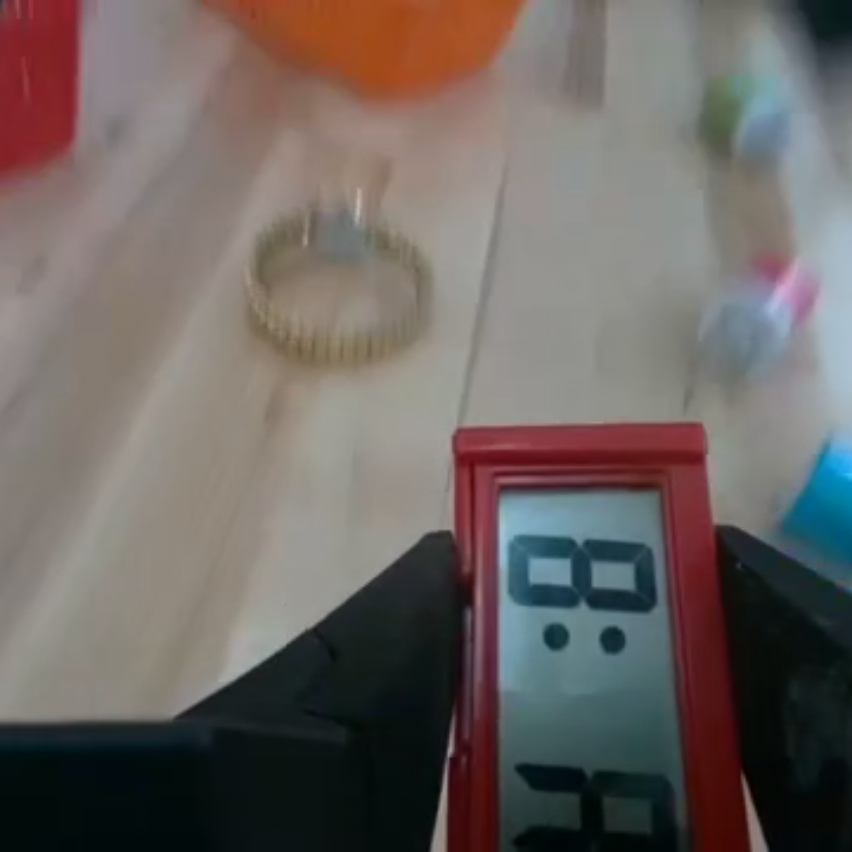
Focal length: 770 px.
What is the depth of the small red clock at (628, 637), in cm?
9.1
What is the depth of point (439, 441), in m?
0.23
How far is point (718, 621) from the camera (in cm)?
9.2
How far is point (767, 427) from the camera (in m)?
0.27
